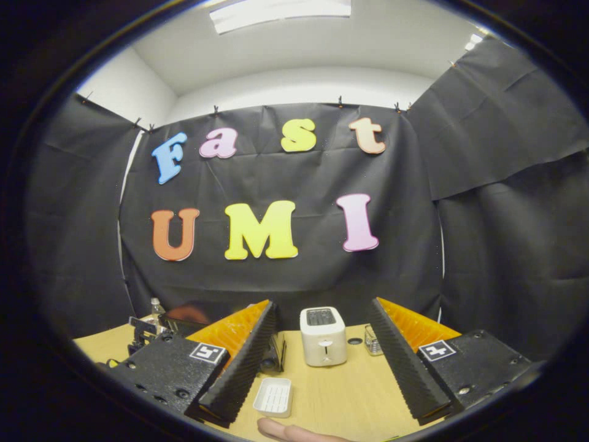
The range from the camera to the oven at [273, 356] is 15.8 inches.
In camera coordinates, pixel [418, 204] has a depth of 34.4 inches.
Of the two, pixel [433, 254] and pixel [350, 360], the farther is pixel [433, 254].
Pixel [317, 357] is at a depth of 17.7 inches.
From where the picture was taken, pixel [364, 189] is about 36.9 inches away.
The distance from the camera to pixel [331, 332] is 18.3 inches.
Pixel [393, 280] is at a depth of 33.3 inches.
